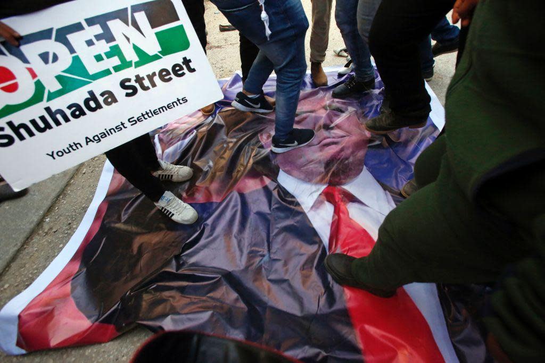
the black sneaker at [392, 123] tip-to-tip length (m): 0.30
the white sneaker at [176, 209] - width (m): 0.09
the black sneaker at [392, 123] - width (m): 0.09
